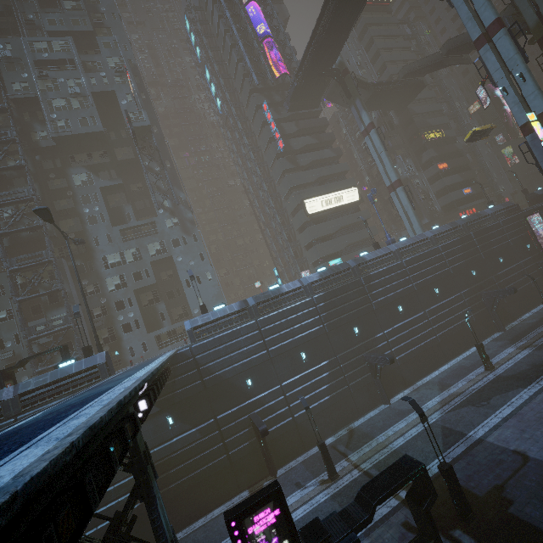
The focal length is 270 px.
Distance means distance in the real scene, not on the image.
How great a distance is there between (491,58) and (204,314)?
34.2m

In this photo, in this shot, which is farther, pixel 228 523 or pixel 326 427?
pixel 326 427

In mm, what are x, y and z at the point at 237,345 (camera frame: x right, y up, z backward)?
(-2966, -6409, -23438)

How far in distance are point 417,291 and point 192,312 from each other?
28.3 meters

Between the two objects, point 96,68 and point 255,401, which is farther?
point 96,68

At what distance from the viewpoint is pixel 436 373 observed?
27844mm

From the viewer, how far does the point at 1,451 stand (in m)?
3.89

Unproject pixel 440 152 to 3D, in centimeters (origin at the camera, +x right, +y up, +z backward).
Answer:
(3170, 2232, -5084)

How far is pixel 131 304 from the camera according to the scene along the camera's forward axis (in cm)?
3494

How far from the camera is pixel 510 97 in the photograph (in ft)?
78.2

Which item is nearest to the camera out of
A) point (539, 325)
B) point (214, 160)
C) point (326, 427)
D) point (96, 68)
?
point (326, 427)

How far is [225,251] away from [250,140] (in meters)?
25.8

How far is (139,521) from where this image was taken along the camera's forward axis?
1911 cm

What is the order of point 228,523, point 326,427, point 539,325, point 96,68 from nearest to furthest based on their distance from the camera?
point 228,523 < point 326,427 < point 539,325 < point 96,68

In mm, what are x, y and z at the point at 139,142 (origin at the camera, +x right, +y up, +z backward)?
(-19422, 18923, -39969)

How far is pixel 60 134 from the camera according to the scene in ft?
112

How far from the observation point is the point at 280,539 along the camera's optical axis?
402 inches

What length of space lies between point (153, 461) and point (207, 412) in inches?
186

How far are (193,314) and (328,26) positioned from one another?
39.6 meters

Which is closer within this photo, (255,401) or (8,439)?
(8,439)

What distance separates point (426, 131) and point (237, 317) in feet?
171

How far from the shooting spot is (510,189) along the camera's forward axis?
58844 millimetres

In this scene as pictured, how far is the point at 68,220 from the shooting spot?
35094 millimetres
